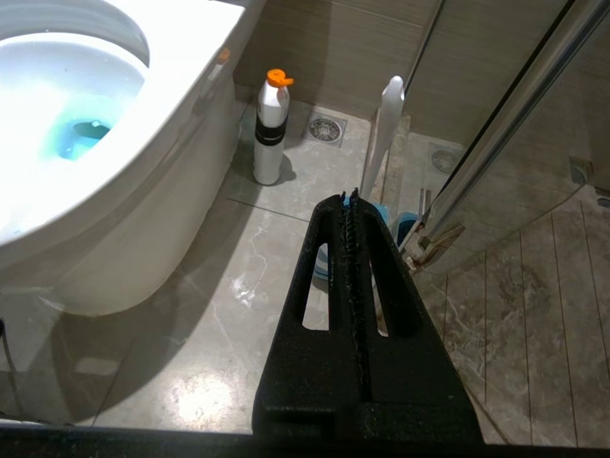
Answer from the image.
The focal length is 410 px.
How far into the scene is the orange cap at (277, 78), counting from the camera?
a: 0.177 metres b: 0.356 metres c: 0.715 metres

c

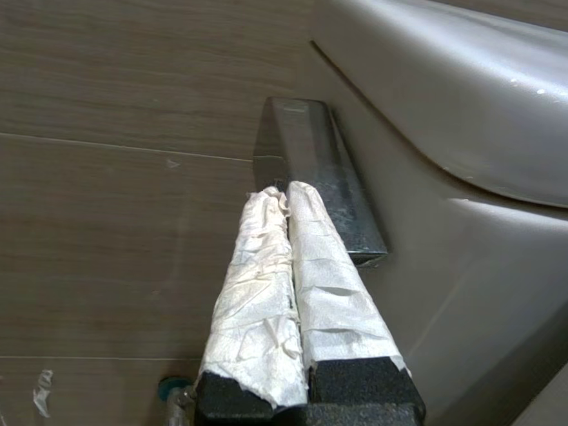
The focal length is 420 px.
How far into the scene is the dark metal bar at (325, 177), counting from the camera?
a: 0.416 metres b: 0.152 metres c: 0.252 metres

b

